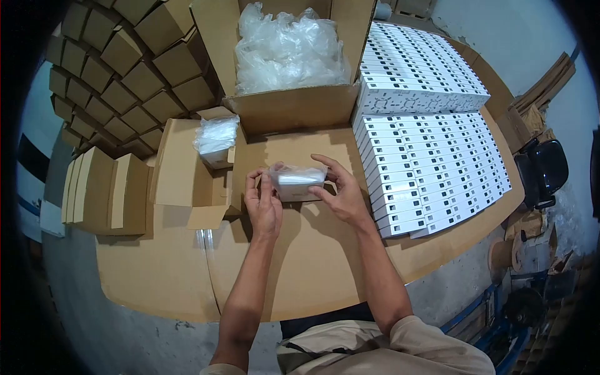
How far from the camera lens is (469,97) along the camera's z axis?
16.11 inches

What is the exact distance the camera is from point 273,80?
0.39 meters

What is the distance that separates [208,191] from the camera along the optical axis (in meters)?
0.40

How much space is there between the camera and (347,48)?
1.292 ft

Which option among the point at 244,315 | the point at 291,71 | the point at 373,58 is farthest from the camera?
the point at 373,58

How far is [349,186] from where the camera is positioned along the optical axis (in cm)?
34.3

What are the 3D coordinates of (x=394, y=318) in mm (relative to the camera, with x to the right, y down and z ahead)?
(166, 290, 281)

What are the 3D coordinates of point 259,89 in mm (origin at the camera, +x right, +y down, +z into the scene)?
(-116, -186, 375)

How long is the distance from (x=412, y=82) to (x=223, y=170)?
500 millimetres

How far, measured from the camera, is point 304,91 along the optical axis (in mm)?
370

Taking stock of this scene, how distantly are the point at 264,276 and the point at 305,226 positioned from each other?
14.3cm

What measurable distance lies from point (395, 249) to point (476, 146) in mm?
402

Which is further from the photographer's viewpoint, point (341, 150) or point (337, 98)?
point (341, 150)

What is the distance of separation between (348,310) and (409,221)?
24.0 centimetres

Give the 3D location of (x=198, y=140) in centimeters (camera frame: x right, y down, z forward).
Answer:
(-24.5, -7.4, 35.4)

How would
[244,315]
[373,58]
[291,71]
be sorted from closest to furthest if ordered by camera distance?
[244,315]
[291,71]
[373,58]

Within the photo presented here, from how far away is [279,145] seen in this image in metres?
0.47

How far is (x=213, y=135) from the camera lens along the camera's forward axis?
1.205 ft

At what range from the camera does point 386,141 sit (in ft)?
1.33

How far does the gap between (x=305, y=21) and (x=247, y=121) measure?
29.7 centimetres

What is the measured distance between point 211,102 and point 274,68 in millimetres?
171

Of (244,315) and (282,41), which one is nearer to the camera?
(244,315)
